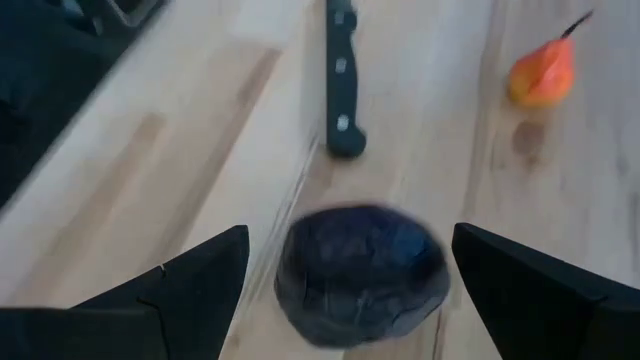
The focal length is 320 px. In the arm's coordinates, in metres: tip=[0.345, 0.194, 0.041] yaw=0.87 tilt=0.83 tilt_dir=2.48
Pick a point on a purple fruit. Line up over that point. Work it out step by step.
Purple fruit: pixel (360, 272)
Going straight down, the gripper lands at: (357, 235)
Offset right in the image ≈ 0.000 m
Offset up in the image ≈ -0.013 m
Image right, in the arm's axes = (cos(yaw), sin(yaw)) = (cos(0.87), sin(0.87)) = (0.645, 0.764)
Image up, in the arm's axes = (-sin(yaw), cos(yaw)) = (-0.764, 0.645)
Move = offset right · image right + offset up · image up = 0.000 · (0.645, 0.764) + (-0.013) · (-0.764, 0.645) = (0.010, -0.008) m
Goal = tip + move = (0.345, 0.194) + (0.010, -0.008) = (0.355, 0.186) m
Distance to move = √(0.010² + (-0.008)²) = 0.013 m
Already lined up (within 0.02 m)? 0.013 < 0.02, so yes
